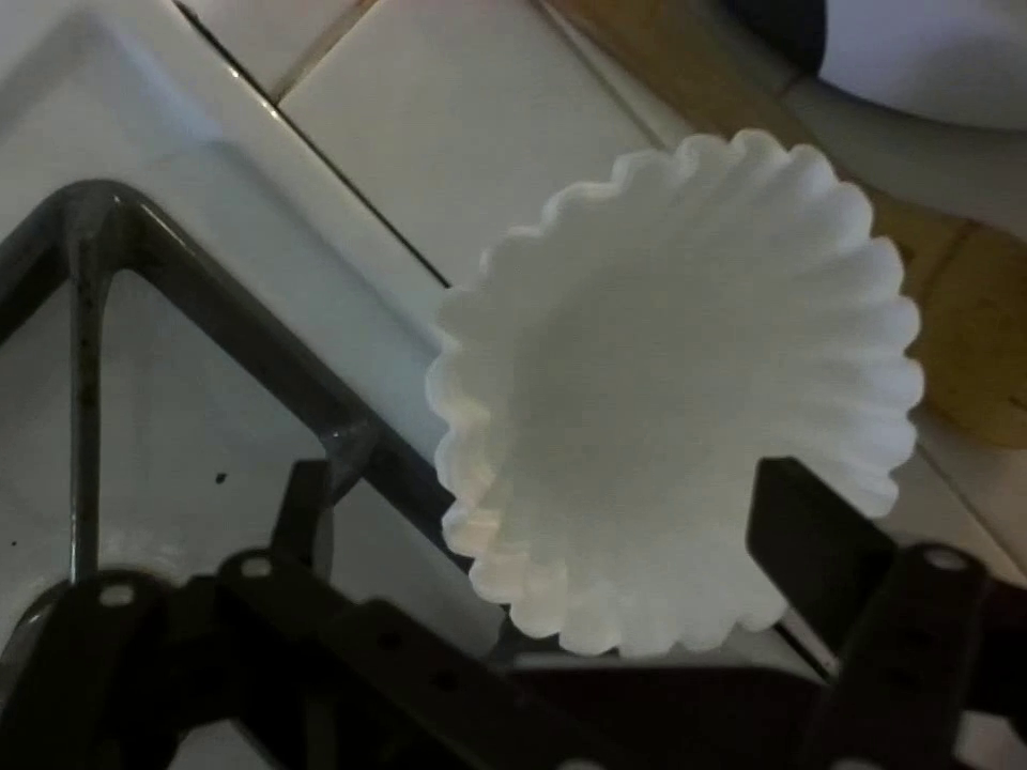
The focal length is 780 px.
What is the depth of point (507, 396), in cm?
26.0
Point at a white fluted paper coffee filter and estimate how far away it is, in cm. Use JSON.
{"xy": [671, 363], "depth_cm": 27.1}
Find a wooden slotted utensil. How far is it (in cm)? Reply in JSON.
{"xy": [993, 332], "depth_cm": 28.2}
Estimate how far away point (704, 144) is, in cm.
20.6
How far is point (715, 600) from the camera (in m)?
0.242
